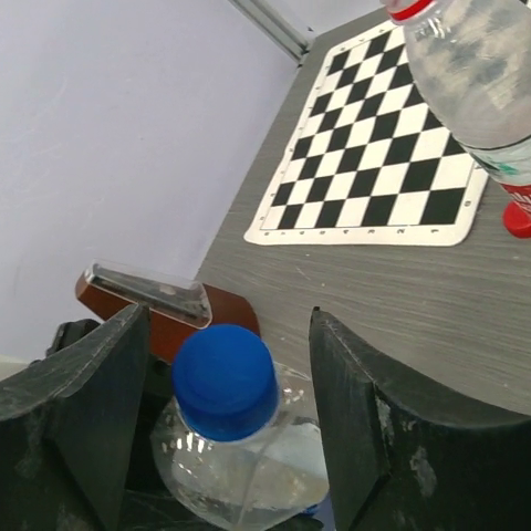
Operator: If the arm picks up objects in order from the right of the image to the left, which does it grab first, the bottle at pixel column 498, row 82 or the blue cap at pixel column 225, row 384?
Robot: The bottle.
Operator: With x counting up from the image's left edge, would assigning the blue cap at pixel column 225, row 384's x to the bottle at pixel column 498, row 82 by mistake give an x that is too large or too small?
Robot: Too small.
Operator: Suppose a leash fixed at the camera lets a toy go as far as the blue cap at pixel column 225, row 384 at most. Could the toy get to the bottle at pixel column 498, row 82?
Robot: No.
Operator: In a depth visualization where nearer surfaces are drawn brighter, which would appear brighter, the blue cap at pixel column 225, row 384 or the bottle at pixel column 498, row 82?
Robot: The blue cap.
